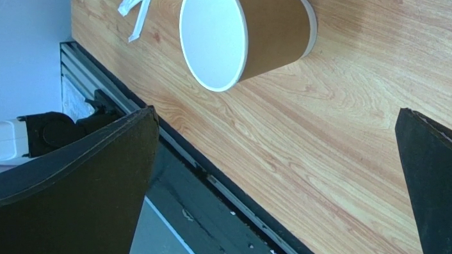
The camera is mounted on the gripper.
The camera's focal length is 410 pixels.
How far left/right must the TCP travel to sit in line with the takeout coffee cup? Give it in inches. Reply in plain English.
Should be 0.7 inches left.
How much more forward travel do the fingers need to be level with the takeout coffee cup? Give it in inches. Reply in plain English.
5.0 inches.
